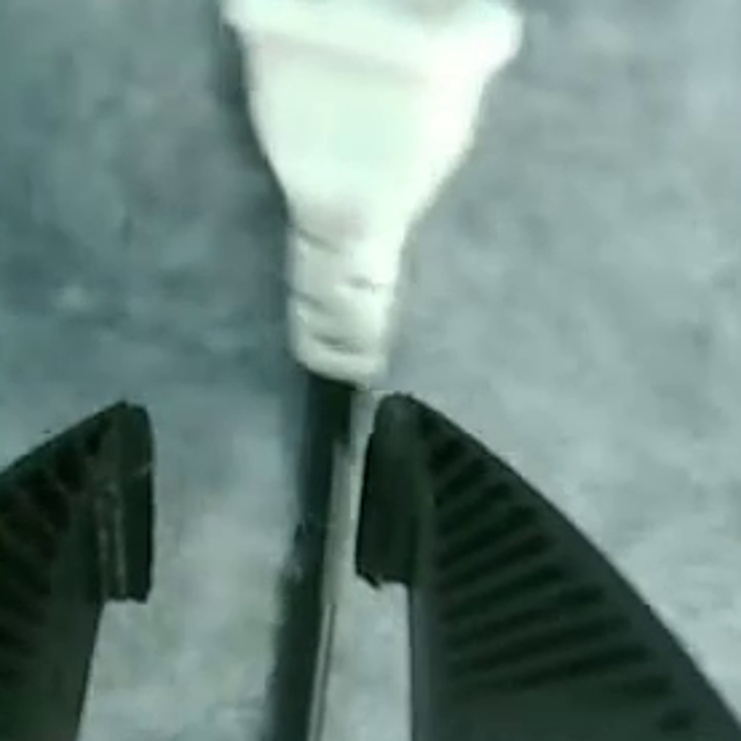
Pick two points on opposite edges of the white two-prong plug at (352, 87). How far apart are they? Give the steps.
True size ~ 2.6 cm
Edge pixels: (238, 44), (475, 135)
Size in the image = sqrt((475 - 238)**2 + (135 - 44)**2) = 254 px
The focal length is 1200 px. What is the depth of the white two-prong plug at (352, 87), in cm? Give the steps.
Distance from the camera = focal length * true size / size in the image = 1200 * 2.6 / 254 = 12.3 cm
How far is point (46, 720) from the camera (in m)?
0.094
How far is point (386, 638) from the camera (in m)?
0.137
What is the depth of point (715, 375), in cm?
12.9
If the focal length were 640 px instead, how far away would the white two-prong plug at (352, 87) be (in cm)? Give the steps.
Distance from the camera = focal length * true size / size in the image = 640 * 2.6 / 254 = 6.6 cm
